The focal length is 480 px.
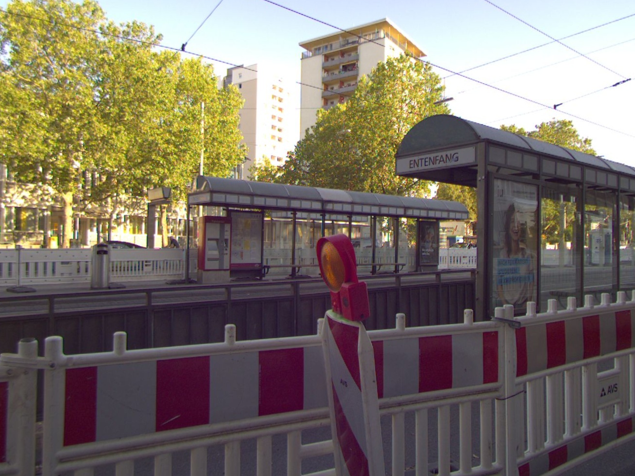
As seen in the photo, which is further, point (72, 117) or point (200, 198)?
point (72, 117)

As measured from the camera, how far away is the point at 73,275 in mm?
12794

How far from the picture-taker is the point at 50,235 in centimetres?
3730

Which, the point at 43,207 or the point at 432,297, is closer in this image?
the point at 432,297

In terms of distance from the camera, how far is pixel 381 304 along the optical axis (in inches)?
210

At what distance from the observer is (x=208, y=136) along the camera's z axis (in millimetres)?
40593

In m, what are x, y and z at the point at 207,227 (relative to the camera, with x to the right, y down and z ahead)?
(-3.28, -0.31, 14.29)

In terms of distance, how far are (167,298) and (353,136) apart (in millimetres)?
43551

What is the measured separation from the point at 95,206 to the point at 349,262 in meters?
30.5

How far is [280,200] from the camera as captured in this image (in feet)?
48.1

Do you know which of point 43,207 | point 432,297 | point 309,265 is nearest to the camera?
point 432,297

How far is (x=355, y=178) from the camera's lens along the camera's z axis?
5025 cm

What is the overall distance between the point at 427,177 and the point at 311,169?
45436 mm

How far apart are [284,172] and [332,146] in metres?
7.03

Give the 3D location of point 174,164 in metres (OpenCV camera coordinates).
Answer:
(-9.86, -4.88, 32.87)

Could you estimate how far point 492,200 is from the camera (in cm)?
657

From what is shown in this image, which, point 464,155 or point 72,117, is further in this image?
point 72,117

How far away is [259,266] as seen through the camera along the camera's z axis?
16.4 meters

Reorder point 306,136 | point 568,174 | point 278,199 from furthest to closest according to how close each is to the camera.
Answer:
point 306,136
point 278,199
point 568,174

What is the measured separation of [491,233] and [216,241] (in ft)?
31.4

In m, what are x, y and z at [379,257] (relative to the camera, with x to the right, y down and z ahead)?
(2.59, 0.76, 20.06)

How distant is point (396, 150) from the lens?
24.9ft

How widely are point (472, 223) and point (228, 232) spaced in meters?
9.91
